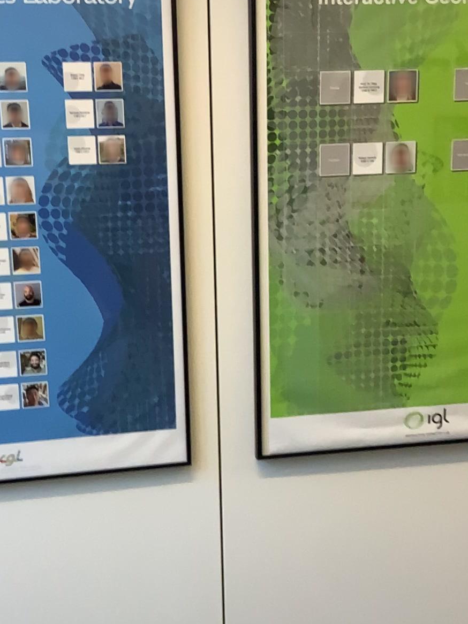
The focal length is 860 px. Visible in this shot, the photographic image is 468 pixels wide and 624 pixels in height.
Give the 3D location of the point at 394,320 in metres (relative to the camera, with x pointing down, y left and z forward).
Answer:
(0.02, -0.41, 2.19)

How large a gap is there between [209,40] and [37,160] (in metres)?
0.49

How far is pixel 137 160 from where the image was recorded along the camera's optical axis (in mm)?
1987

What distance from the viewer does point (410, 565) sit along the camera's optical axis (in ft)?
7.79

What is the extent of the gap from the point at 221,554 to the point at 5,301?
0.87 metres

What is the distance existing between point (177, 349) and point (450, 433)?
773 mm

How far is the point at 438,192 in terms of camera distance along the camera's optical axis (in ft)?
7.02

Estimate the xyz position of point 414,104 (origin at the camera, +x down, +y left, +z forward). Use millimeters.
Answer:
(-505, -439, 2086)

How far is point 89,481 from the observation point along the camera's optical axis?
2.15 metres

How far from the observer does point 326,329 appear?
7.07 feet

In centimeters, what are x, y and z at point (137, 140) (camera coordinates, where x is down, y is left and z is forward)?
(-40, 22, 198)

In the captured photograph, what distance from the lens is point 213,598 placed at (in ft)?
7.48

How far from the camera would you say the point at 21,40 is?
6.17 feet

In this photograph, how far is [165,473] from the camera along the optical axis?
2.19 meters

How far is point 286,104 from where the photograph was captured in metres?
2.02

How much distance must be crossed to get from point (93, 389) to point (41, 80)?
734 mm

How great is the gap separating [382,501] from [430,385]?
0.35 m
